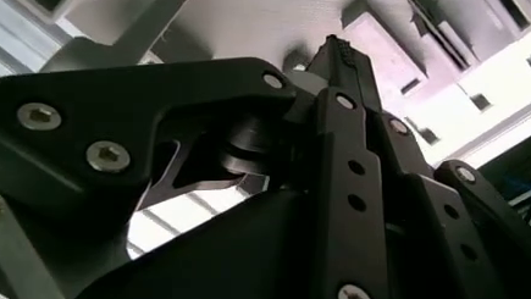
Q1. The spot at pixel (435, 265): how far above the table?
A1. Measured up from the table, the spot at pixel (435, 265) is at 19.8 centimetres.

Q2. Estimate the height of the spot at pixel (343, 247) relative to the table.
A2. The spot at pixel (343, 247) is 20.3 centimetres above the table.

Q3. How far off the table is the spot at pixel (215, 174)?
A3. The spot at pixel (215, 174) is 16.8 centimetres above the table.

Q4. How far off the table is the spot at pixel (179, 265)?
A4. The spot at pixel (179, 265) is 20.9 centimetres above the table.

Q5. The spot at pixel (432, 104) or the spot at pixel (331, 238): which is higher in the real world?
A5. The one that's higher is the spot at pixel (331, 238).

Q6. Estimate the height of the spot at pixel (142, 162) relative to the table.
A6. Measured up from the table, the spot at pixel (142, 162) is at 19.3 centimetres.

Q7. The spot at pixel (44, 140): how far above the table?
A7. The spot at pixel (44, 140) is 19.6 centimetres above the table.

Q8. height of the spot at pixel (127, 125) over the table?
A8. Measured up from the table, the spot at pixel (127, 125) is at 18.6 centimetres.

